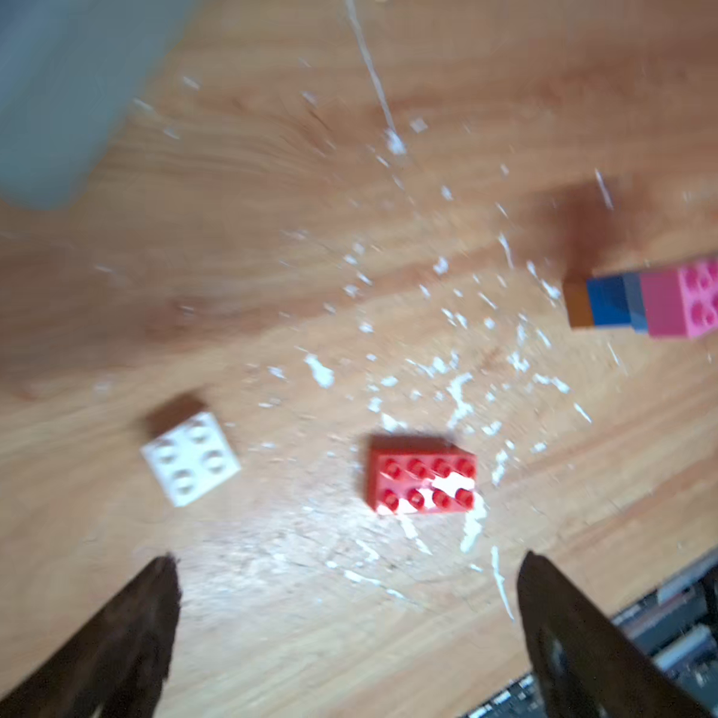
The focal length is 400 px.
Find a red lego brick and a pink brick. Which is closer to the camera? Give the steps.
Red lego brick: pixel (414, 482), depth ≈ 23.5 cm
Pink brick: pixel (690, 305), depth ≈ 19.5 cm
Comparison: 19.5 < 23.5
Closer to the camera: pink brick
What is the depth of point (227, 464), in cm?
19.8
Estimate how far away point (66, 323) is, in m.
0.194
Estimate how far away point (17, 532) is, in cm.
18.7
